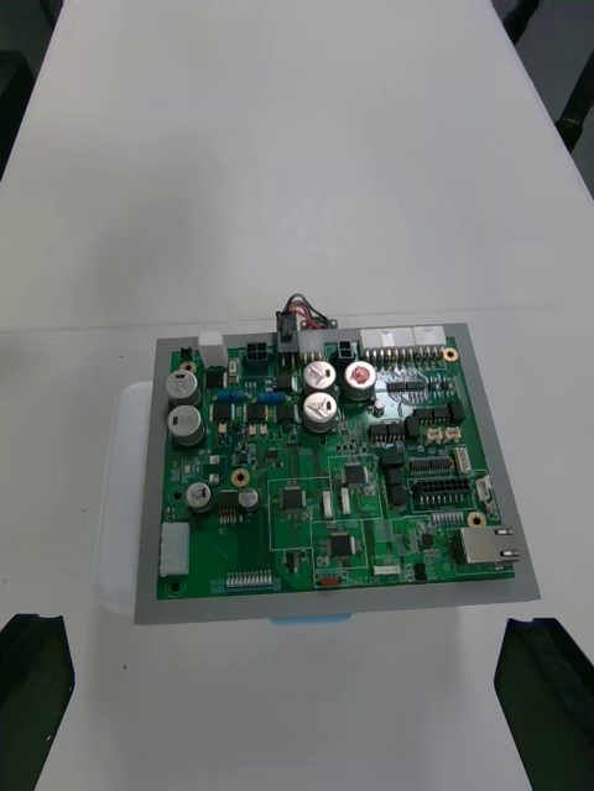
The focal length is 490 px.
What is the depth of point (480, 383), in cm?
27.8
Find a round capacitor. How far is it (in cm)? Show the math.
Position in the image: (318, 413)
Edges: (320, 392), (320, 433)
Apparent size = 433 − 392 = 41 px
Physical size ≈ 2.2 cm
Depth = focal length × physical size ÷ apparent size = 490 × 2.2 ÷ 41 = 26.3 cm
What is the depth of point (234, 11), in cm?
79.4
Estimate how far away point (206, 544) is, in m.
0.239
